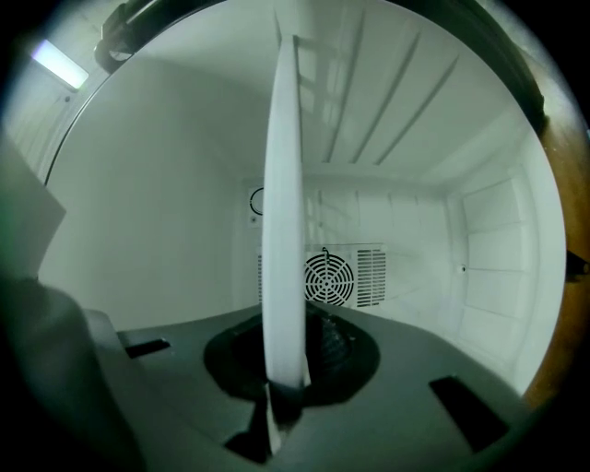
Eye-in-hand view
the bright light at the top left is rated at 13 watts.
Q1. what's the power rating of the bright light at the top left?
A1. it's rated at 13 watts.

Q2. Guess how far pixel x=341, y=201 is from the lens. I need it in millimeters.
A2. 207 mm

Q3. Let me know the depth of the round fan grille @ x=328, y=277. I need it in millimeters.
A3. 195 mm

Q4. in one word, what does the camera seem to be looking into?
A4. fridge

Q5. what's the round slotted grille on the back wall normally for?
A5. it lets air flow through while covering the fan behind it.

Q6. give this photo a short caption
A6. gripper reaching into an empty white mini fridge

